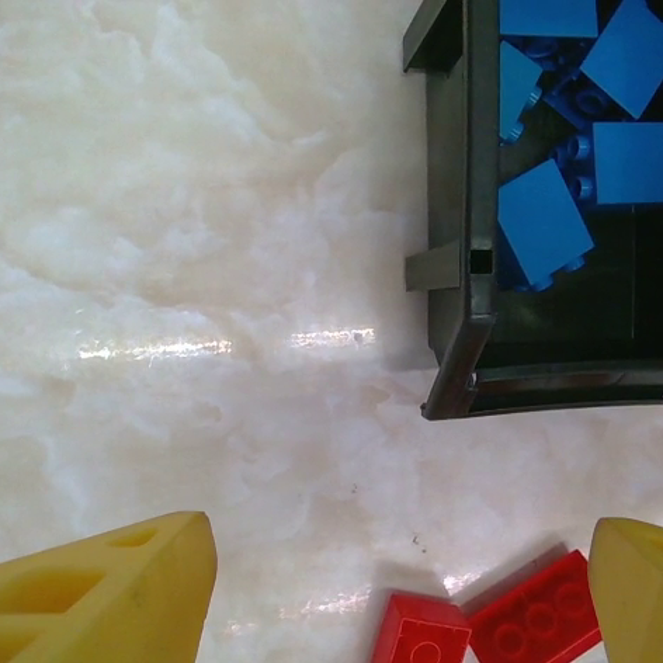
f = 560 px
Once the photo is flipped top to bottom, which side of the frame holds the blue lego near (537,27), left or right?
(a) left (b) right
b

From the camera's point of view, which way should the gripper move to get away from the blue plastic brick near (637,49), right or left?
(a) right (b) left
b

Which direction should the blue plastic brick near (637,49) be nudged, left or right, to bring it sideways toward the blue lego near (537,27) in the picture?
(a) left (b) right
a

